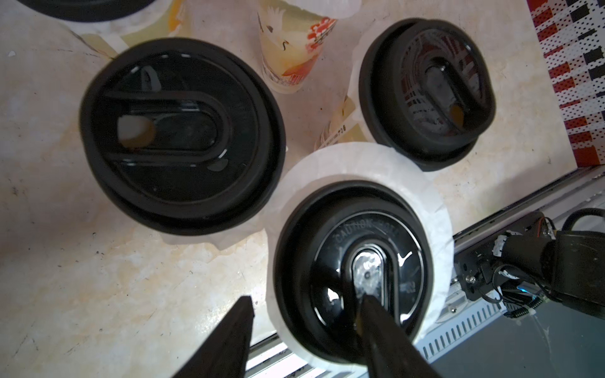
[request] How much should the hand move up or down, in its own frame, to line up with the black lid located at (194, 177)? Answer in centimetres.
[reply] up 5.0 centimetres
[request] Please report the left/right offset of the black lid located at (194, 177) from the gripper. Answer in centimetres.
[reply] left 4.8 centimetres
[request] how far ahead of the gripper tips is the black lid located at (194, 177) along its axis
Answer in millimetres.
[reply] approx. 21 millimetres
